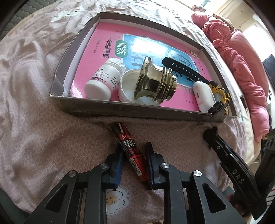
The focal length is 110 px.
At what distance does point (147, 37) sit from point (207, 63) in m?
0.18

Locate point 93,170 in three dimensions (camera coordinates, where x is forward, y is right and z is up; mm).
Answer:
(72, -34, -42)

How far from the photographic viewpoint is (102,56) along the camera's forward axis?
4.92 inches

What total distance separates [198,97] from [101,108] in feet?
0.47

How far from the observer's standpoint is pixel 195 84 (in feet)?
0.49

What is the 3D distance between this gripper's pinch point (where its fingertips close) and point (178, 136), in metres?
0.06

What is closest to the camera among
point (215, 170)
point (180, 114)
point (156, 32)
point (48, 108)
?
point (48, 108)

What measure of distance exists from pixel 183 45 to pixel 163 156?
0.28 meters

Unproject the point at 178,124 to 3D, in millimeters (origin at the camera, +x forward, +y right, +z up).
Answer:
(135, 57, -8)

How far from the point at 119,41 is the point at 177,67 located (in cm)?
11.0

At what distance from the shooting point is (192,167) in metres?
0.12

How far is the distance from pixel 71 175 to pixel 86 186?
14mm

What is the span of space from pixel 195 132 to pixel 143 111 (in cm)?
10.2

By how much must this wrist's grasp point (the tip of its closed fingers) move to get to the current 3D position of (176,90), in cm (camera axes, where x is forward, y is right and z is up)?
(1.5, 6.0, 7.5)

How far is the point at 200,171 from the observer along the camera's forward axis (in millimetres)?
66

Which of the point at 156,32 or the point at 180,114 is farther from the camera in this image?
the point at 156,32

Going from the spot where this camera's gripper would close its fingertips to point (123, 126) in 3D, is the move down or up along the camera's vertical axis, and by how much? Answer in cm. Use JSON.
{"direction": "up", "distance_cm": 2.7}

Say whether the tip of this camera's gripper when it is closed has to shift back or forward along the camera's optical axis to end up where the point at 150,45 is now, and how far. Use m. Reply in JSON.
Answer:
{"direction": "forward", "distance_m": 0.038}

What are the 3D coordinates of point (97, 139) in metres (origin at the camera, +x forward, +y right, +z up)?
(0.096, -0.036, -0.020)

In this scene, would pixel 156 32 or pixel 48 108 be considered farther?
pixel 156 32

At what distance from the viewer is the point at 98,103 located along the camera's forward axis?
0.249 ft

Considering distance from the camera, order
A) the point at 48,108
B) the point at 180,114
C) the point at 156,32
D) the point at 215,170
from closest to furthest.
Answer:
the point at 48,108 → the point at 180,114 → the point at 215,170 → the point at 156,32

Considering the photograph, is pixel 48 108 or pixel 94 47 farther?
pixel 94 47

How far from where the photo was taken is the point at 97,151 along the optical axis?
0.09 meters

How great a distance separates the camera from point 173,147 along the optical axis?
12.5 centimetres

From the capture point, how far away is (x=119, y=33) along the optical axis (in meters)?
0.16

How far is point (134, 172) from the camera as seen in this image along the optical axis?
0.10 metres
